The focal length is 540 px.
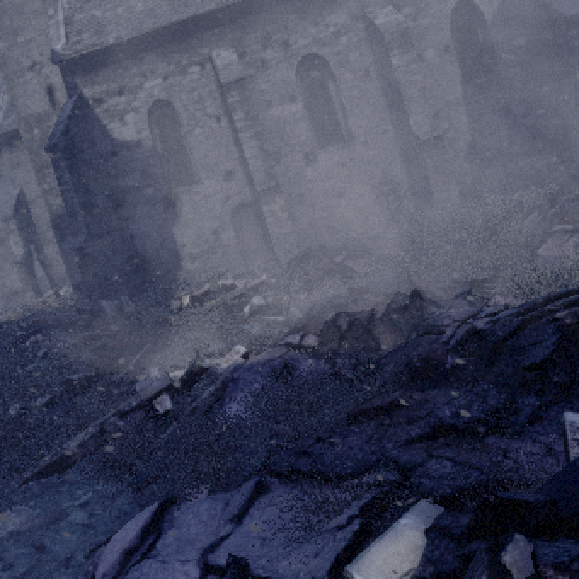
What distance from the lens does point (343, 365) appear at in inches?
225

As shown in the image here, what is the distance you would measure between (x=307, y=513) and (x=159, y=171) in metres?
12.9

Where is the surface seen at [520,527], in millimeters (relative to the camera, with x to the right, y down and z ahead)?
(960, 1019, 2626)

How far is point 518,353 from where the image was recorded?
4.48 m

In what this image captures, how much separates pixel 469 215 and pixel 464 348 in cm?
864

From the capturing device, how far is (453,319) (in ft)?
19.0

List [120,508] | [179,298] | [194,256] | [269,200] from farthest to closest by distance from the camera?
[194,256]
[269,200]
[179,298]
[120,508]

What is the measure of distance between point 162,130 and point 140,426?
38.3 feet

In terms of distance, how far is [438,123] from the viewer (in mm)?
15910

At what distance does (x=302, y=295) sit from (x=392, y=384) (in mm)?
4983

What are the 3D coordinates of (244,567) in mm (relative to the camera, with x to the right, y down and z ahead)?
(-293, 1632, 3290)

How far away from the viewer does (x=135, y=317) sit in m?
11.1

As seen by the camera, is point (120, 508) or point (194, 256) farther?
point (194, 256)

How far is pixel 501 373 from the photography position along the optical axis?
14.5ft

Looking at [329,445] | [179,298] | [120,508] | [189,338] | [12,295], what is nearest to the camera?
[329,445]

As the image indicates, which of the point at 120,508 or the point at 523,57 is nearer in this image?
the point at 120,508

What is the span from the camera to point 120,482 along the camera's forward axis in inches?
202

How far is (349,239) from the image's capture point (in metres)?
13.4

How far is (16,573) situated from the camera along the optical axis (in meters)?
4.08

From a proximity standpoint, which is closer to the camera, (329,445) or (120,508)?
(329,445)

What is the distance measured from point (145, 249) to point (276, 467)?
12030 millimetres

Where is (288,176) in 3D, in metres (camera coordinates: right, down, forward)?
(-0.13, -3.24, 15.59)

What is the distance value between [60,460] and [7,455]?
0.95 meters
